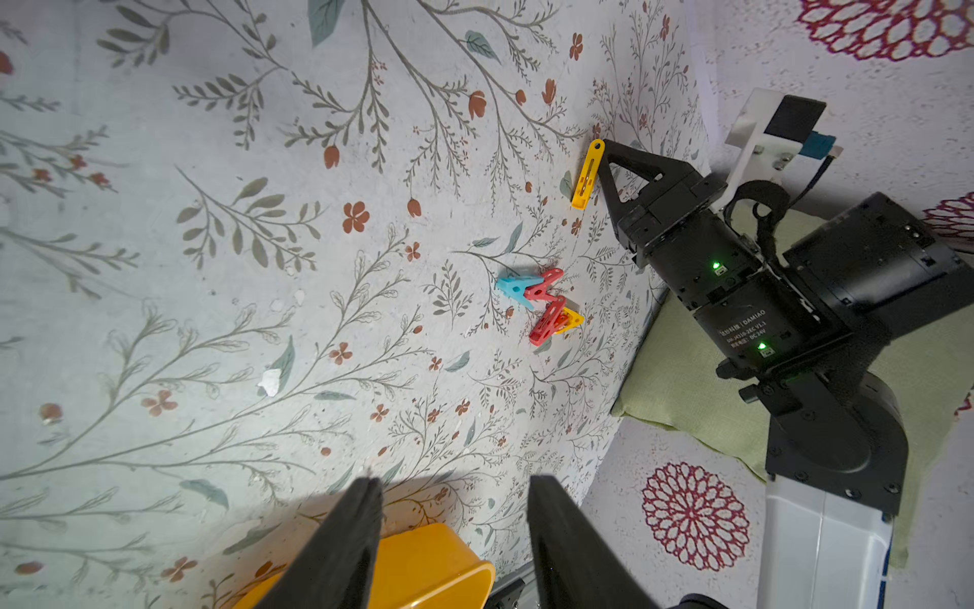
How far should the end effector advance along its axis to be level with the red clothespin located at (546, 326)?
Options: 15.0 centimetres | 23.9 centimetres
23.9 centimetres
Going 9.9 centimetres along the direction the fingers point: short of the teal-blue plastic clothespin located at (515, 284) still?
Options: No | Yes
Yes
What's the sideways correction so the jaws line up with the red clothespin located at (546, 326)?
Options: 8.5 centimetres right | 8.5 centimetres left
8.5 centimetres right
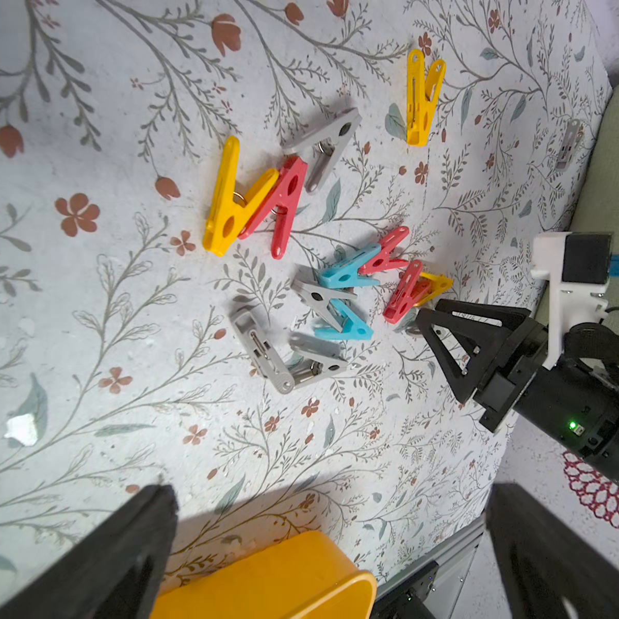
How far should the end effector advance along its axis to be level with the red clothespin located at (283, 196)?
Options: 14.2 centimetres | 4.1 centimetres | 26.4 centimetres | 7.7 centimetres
14.2 centimetres
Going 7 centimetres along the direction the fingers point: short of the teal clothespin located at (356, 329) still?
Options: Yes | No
Yes
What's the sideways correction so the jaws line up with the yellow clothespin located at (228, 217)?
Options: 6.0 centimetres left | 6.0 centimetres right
6.0 centimetres left
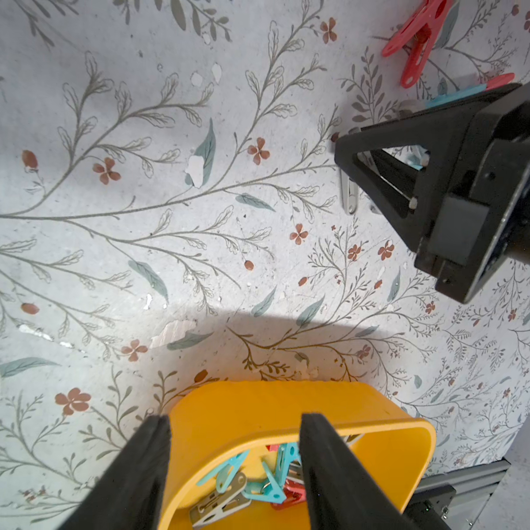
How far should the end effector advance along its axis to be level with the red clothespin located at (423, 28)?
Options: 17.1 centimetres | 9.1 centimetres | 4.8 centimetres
17.1 centimetres
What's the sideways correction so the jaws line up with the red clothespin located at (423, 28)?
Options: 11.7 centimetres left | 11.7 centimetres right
11.7 centimetres right
